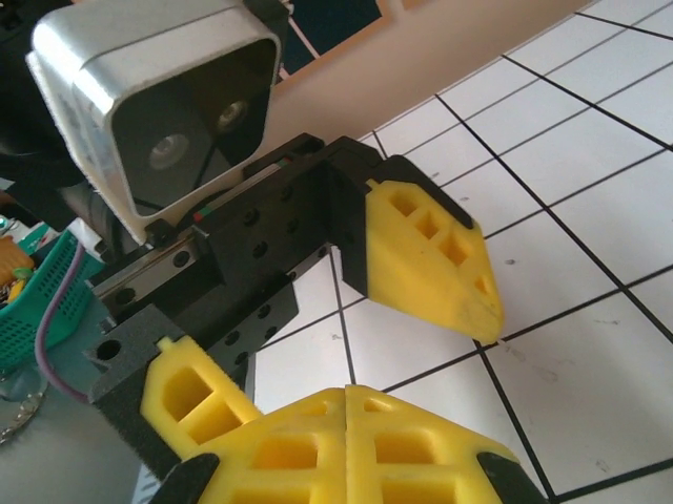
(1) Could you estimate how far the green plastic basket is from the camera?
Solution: I'd say 60.5 centimetres.
